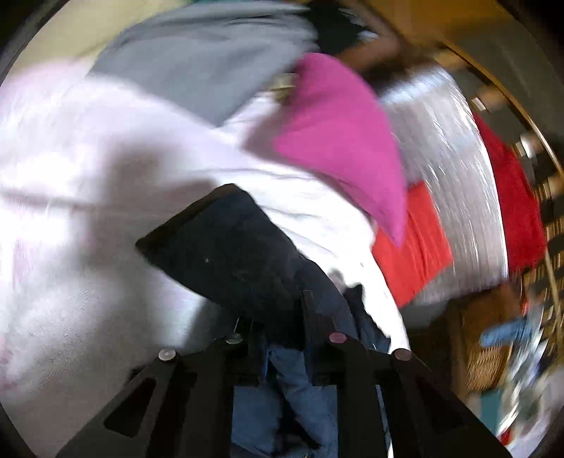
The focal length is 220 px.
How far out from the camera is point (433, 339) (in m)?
0.927

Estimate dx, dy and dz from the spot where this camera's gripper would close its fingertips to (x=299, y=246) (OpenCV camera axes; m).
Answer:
(0.028, -0.027, 0.211)

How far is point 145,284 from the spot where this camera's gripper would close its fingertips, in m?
0.113

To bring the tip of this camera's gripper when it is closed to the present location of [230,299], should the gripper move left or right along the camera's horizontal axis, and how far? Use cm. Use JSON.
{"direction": "left", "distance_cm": 2.6}

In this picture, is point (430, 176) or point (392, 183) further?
point (430, 176)

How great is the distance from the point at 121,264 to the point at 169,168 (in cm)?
12.1

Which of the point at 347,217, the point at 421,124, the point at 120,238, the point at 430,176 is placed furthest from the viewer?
the point at 430,176

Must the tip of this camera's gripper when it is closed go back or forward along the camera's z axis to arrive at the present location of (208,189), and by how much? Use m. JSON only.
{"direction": "forward", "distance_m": 0.109}

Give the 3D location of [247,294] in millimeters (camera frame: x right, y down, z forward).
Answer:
(-18, 27, 108)

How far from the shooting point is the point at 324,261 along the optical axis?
38.6 cm

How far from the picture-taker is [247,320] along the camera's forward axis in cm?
10.1

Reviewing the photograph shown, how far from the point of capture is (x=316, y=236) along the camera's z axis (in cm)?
39.2

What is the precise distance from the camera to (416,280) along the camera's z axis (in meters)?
0.727

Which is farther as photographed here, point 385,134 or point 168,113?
point 385,134

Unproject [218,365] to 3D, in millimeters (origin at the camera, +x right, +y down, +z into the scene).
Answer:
(-22, 43, 64)

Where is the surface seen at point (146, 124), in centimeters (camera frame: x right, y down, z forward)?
(-16.5, -14.3, 19.7)

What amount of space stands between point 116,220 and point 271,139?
301 millimetres

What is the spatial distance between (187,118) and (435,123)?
83.4cm

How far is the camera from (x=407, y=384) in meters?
0.049

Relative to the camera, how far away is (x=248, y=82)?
0.284 meters

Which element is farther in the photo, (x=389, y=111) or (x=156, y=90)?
(x=389, y=111)

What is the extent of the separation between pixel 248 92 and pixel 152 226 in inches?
10.84

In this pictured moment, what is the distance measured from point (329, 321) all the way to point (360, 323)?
244mm

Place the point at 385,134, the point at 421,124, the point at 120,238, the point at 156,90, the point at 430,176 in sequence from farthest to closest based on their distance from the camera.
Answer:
the point at 430,176 → the point at 421,124 → the point at 385,134 → the point at 156,90 → the point at 120,238

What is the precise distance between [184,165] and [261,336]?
0.218m

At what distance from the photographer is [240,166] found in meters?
0.311

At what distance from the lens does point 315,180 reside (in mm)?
391
